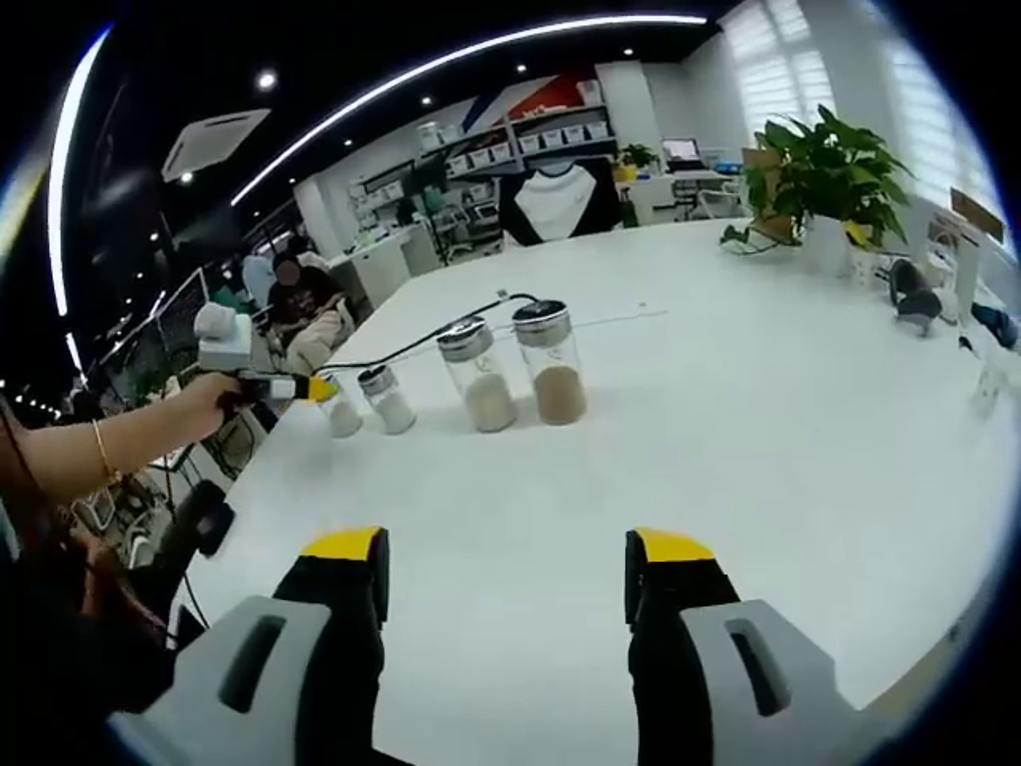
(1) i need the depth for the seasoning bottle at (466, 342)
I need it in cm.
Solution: ~32.1 cm
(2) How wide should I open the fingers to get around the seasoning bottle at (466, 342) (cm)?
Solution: ~4.6 cm
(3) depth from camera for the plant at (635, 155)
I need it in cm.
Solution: ~239.4 cm
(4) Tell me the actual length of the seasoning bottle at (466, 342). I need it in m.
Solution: ~0.128 m
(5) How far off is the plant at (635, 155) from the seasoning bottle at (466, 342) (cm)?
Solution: ~315.5 cm
